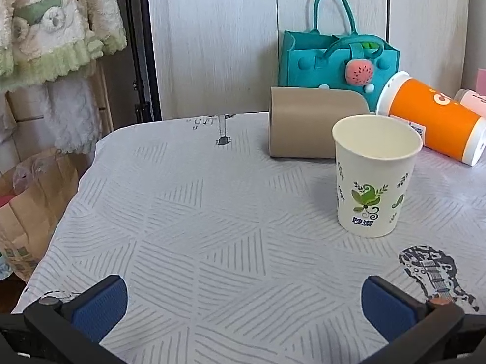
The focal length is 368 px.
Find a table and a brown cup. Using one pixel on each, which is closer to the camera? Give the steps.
Table: at (216, 223), depth ≈ 30.1 cm
Brown cup: at (309, 128), depth ≈ 35.7 cm
Compare the depths: 30.1 < 35.7
Closer to the camera: table
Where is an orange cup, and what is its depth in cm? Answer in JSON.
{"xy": [435, 123], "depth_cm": 37.7}
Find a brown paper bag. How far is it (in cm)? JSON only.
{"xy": [25, 204], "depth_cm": 81.4}
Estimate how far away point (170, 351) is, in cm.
19.5
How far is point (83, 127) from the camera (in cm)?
95.2
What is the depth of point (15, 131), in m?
1.073
